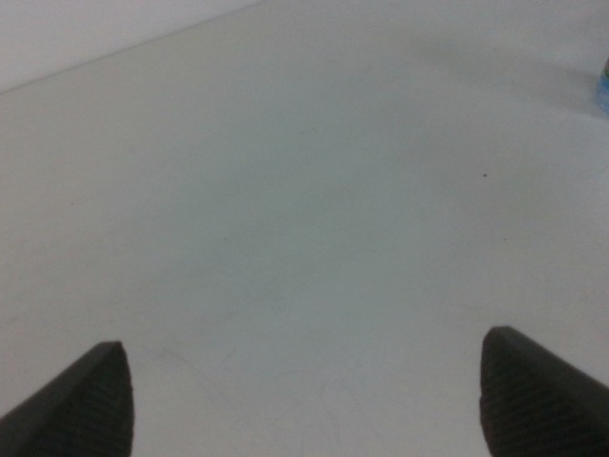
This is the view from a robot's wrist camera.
The surface at (179, 92) is farther from the camera than the surface at (481, 408) by 0.466 metres.
In this image, the depth of the surface at (604, 28) is roughly 0.643 metres.
The surface at (179, 92) and the surface at (122, 210) sit about 0.163 metres from each other.
Between the surface at (184, 45) and the surface at (122, 210), the object deeper in the scene is the surface at (184, 45).
From where the picture was taken, the surface at (500, 413) is about 0.111 metres away.
The depth at the surface at (373, 310) is 0.412 metres.
